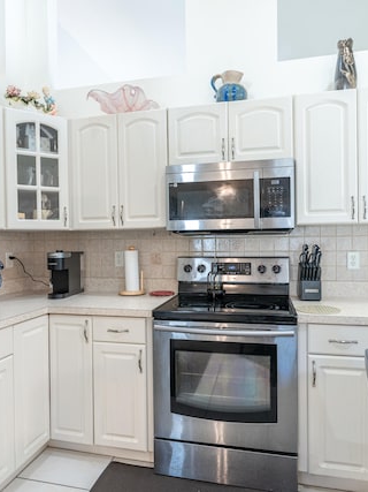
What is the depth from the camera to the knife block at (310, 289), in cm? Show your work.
Edges: (297, 290), (321, 290)
Real size across the view: about 14.9 cm
Apparent size = 321 - 297 = 24 px
Focal length: about 330 px
Distance from the camera = focal length * real size / apparent size = 330 * 14.9 / 24 = 204.9 cm
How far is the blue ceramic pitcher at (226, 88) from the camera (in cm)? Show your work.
Edges: (211, 88), (245, 88)
Real size across the view: about 22.1 cm
Apparent size = 245 - 211 = 34 px
Distance from the camera = focal length * real size / apparent size = 330 * 22.1 / 34 = 214.5 cm
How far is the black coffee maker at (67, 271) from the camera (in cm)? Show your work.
Edges: (65, 250), (65, 297)
Real size across the view: about 32.2 cm
Apparent size = 297 - 250 = 47 px
Distance from the camera = focal length * real size / apparent size = 330 * 32.2 / 47 = 226.1 cm
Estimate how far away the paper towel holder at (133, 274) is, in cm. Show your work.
Edges: (132, 246), (132, 296)
Real size across the view: about 35.8 cm
Apparent size = 296 - 246 = 50 px
Distance from the camera = focal length * real size / apparent size = 330 * 35.8 / 50 = 236.3 cm
